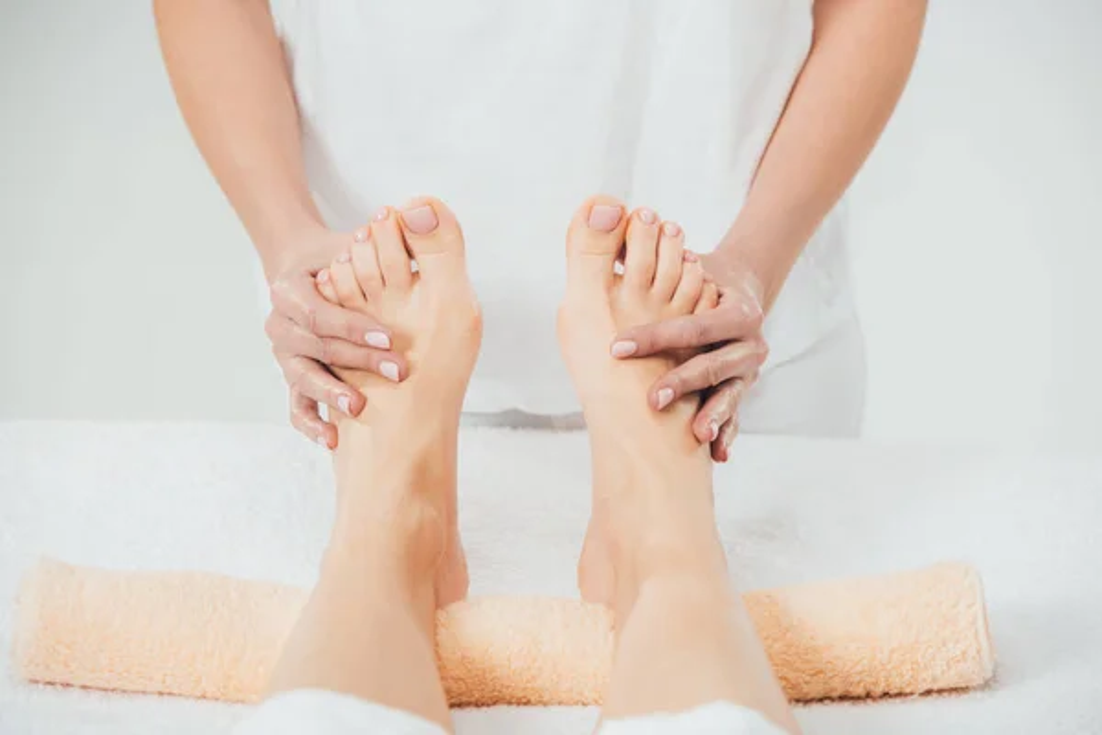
Question: how far is it the surface at (465, 124) to the beige rolled towel located at (493, 634)
Tell me briefly.
Answer: Roughly 0.41 m in a straight line.

Question: Depth of the surface at (465, 124) minus depth of the beige rolled towel located at (493, 634)? Tell me briefly.
Answer: 0.27 m farther.

Question: So is the surface at (428, 506) further from the camera than 0.56 m, would you say? Reply YES or NO.
Answer: YES

Question: What's the range from the camera to the surface at (206, 454)? Tell me briefly.
Answer: Roughly 1.36 m.

Question: What depth would a depth sensor at the camera report for the surface at (520, 577)? Answer in a sentence.
Answer: That's 1.24 m.

Question: Compute the norm of the vector from the surface at (428, 506) to the surface at (206, 454). Answer in a sentence.
Answer: That's roughly 0.23 m.

